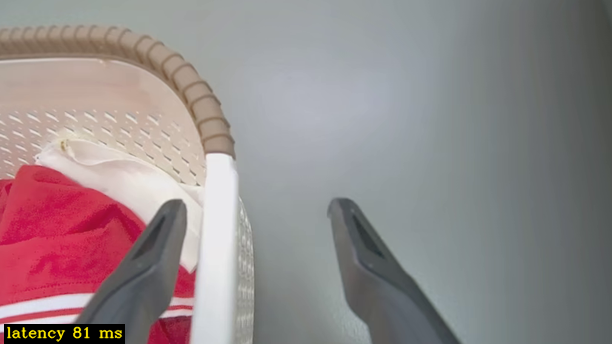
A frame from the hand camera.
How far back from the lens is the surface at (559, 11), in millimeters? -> roughly 272 mm
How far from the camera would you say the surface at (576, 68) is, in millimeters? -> roughly 256 mm
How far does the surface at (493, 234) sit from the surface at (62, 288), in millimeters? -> roughly 238 mm
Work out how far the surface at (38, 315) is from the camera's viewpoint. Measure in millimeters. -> roughly 159 mm
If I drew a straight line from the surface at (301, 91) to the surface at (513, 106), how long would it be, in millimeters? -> roughly 135 mm
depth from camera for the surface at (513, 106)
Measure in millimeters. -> roughly 250 mm
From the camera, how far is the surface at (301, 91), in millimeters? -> roughly 268 mm
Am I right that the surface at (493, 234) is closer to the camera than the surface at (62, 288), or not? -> no
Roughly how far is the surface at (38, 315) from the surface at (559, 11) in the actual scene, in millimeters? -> roughly 370 mm
